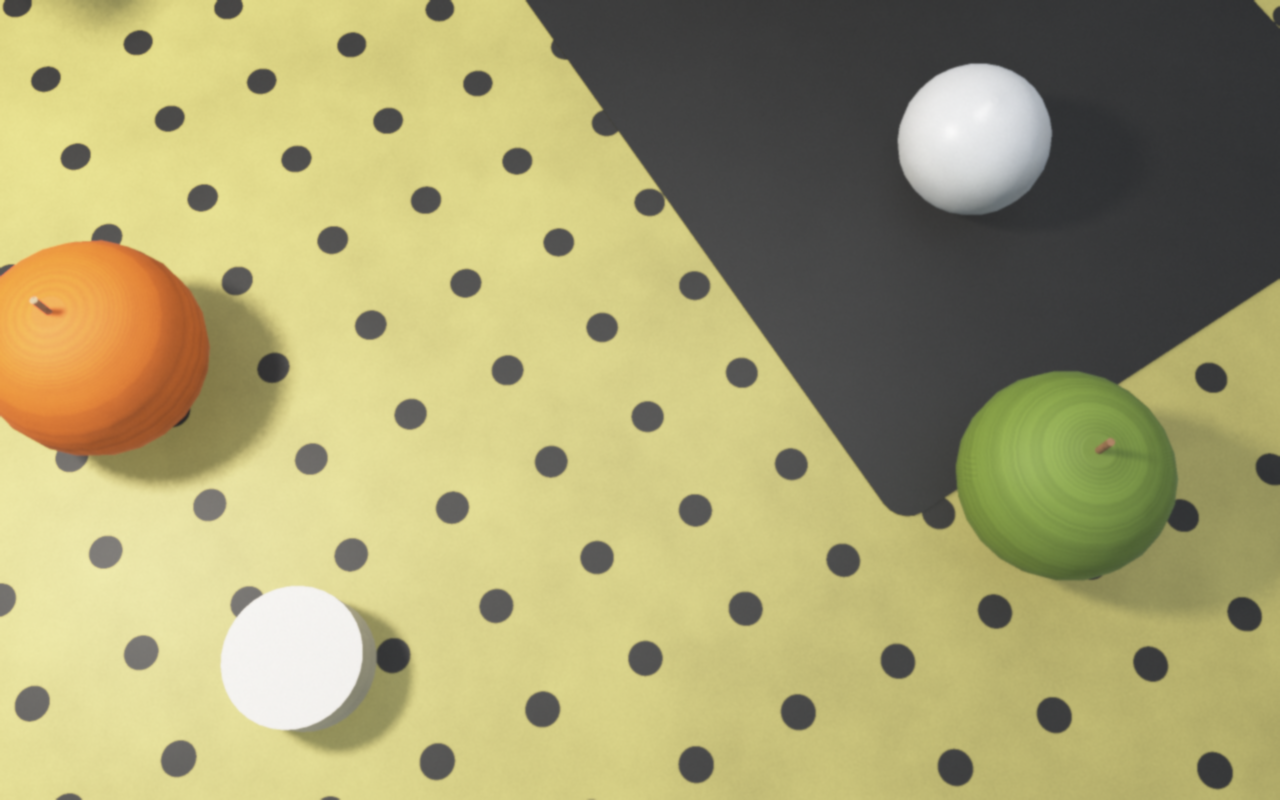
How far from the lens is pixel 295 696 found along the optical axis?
40.0cm

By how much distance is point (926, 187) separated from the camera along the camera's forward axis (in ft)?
1.48

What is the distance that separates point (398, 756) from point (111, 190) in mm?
256

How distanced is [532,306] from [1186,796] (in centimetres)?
29.6

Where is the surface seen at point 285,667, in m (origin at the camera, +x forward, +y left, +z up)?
(0.403, 0.120, -0.091)

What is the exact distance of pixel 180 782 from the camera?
1.358 ft

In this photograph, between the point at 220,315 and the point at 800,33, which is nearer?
the point at 220,315

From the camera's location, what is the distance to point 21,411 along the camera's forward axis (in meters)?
0.40

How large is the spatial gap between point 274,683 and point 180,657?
4.9 centimetres

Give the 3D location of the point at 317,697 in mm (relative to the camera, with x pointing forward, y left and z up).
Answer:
(400, 109, -100)

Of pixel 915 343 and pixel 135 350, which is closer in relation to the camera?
pixel 135 350

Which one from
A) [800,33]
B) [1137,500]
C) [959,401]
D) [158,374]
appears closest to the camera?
[1137,500]

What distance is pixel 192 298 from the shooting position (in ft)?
1.41

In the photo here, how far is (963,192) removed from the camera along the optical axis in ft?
1.45

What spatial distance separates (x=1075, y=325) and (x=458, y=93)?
0.27 metres

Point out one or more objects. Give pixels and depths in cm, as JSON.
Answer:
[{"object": "cylinder", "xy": [298, 660], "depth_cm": 40.4}]

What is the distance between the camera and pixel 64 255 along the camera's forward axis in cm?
40.3

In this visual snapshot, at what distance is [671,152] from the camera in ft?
1.60
